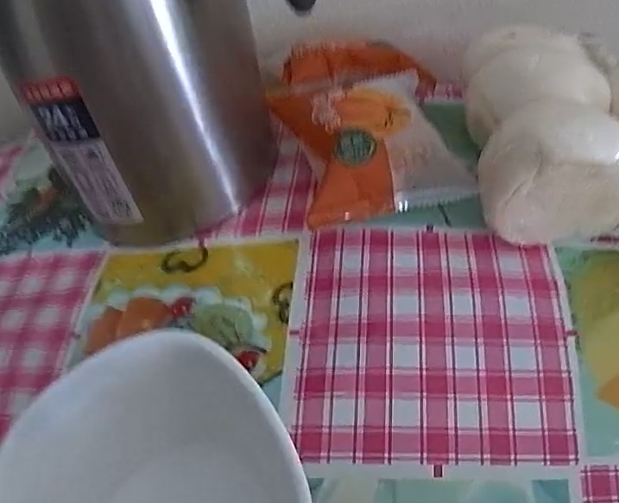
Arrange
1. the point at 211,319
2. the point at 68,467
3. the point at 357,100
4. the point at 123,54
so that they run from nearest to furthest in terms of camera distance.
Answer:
the point at 68,467, the point at 123,54, the point at 211,319, the point at 357,100

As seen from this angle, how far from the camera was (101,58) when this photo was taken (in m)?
0.209

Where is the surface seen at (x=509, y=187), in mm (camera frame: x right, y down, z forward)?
(89, -32, 228)

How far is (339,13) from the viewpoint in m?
0.361

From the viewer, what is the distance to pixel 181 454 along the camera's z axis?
8.28 inches

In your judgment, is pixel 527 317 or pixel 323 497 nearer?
pixel 323 497

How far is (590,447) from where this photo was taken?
0.189 metres

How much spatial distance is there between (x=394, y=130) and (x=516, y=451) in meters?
0.166

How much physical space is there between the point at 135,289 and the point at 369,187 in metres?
0.133

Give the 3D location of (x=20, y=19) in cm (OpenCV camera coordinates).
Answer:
(-12.6, -11.0, 19.4)

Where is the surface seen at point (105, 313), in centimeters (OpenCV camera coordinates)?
(-10.9, 2.8, 26.9)

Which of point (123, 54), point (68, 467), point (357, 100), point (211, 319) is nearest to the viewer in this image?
point (68, 467)

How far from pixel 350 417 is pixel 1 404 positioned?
0.188 m

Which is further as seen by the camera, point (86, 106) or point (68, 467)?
point (86, 106)

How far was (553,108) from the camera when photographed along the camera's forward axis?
22.0 centimetres

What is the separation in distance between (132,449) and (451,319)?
6.00 inches

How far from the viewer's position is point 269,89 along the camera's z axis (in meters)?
0.311

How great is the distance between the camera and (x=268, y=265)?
273mm

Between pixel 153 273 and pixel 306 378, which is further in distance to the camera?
pixel 153 273

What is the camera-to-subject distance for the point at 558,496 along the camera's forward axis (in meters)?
0.179

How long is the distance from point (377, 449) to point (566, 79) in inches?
7.96

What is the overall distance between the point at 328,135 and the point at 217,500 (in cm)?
18.1

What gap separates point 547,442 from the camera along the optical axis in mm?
194
